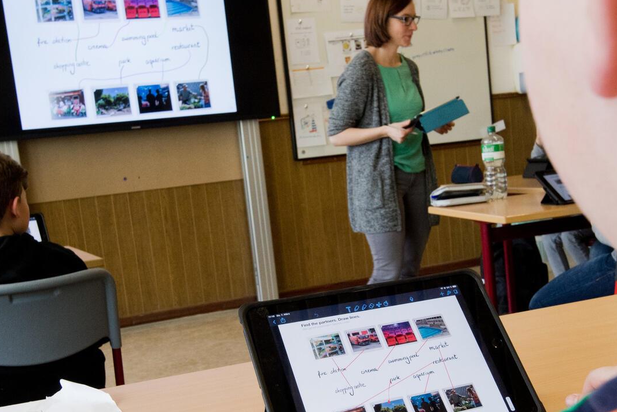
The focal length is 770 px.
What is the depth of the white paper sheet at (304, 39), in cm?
471.9
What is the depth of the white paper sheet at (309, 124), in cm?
480.5
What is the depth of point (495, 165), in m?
3.170
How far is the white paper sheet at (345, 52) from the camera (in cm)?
481.2
